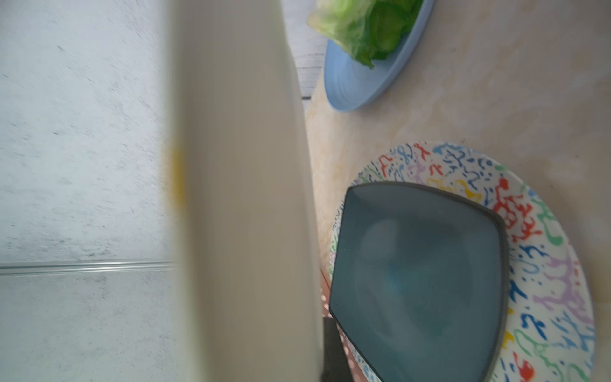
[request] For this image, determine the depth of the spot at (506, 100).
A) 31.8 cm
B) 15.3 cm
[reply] B
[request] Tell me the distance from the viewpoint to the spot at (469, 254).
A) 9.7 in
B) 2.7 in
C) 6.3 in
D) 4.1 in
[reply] C
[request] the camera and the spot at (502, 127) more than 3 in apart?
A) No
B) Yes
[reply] B
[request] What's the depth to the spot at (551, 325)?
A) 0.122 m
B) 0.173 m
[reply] A
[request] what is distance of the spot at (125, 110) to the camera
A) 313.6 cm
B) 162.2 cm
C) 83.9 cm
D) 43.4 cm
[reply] D
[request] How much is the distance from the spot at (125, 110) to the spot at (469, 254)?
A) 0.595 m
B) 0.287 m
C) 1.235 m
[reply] A
